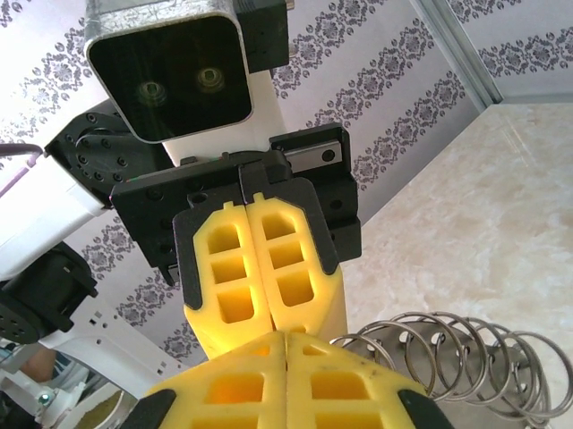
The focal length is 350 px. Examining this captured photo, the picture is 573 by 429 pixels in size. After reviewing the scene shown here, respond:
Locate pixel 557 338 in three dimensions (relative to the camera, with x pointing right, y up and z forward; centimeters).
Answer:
(27.1, -12.0, 34.8)

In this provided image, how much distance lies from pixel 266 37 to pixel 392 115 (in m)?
0.708

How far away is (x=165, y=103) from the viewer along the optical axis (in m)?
0.119

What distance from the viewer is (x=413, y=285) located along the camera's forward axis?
1.759ft

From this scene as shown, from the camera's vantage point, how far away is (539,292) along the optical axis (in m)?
0.392

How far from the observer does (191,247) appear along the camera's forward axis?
120 mm

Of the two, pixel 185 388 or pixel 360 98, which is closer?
pixel 185 388

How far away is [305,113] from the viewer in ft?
2.377

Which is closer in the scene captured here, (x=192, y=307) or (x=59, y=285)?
(x=192, y=307)

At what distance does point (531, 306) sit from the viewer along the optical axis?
0.387m

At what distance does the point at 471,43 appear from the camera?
711mm

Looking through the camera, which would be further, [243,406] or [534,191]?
[534,191]

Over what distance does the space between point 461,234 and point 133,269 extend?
0.637 m

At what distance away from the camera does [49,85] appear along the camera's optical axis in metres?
0.620

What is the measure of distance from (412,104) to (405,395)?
0.795m

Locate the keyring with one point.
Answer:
(466, 357)

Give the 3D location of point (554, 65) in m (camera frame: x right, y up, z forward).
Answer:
(0.459, 0.262, 0.597)

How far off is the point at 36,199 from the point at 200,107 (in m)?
0.211
